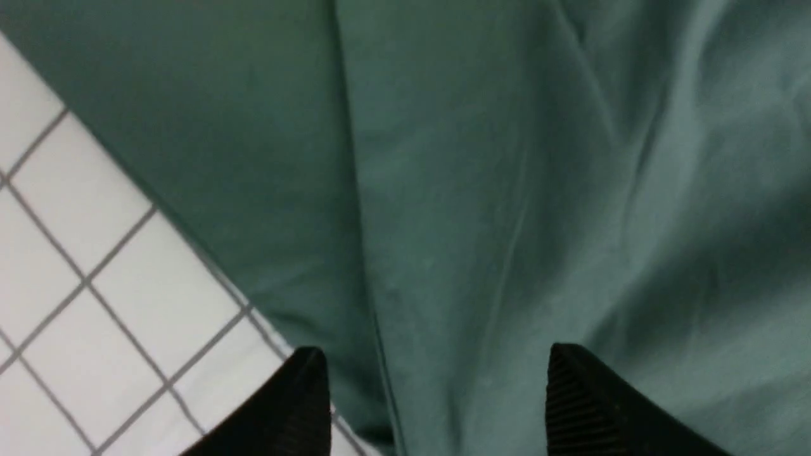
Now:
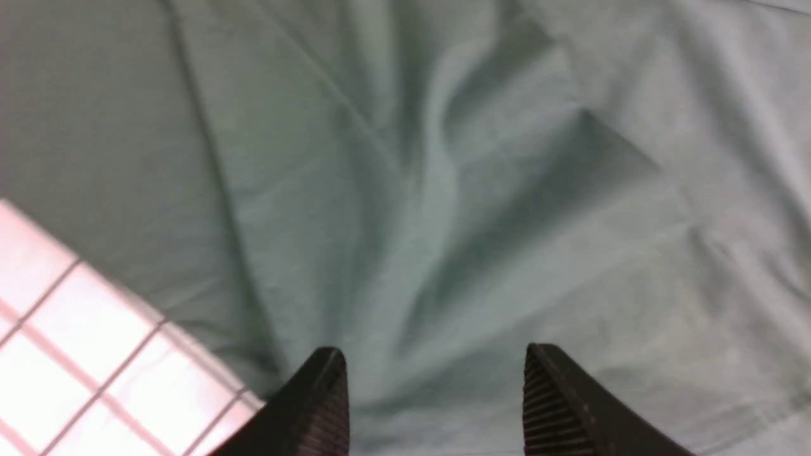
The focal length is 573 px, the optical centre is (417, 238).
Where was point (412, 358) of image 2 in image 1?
hidden
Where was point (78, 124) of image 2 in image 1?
[164, 23]
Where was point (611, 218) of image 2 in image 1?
out of view
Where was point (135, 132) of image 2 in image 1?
[235, 39]
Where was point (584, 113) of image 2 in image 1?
out of view
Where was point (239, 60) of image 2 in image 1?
out of view
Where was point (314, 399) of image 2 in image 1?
on the gripper
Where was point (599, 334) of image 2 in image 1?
out of view
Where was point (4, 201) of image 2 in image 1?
[74, 120]
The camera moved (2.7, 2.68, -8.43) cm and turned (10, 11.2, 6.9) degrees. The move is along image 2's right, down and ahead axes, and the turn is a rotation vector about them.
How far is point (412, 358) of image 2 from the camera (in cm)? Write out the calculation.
In image 1: hidden, so can't triangulate
Depth by eye: about 26.5 cm
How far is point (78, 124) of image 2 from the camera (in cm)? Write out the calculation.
In image 1: (164, 23)
Lens distortion: small
Without the rotation = (164, 23) rotated by (-10, -11.2, -6.9) degrees = (11, 154)
Shift in x = 11 - 78 = -67 px
Pixels from centre = 11 - 417 = -406 px
Depth = (focal length * move right - pixels from centre * move ahead) / shift = (573 * 2.7 - (-406) * (-8.43)) / (-67) = (1547.1 - 3422.58) / (-67) = -1875.48 / (-67) = 28.0 cm
